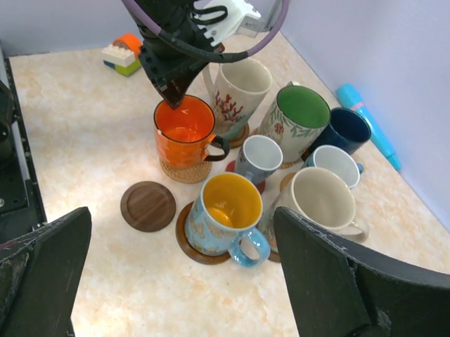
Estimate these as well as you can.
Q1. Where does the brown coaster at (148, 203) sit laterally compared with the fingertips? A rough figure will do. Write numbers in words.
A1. Seven centimetres to the left

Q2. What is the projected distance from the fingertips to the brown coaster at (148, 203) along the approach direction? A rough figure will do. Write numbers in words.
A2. Twenty centimetres

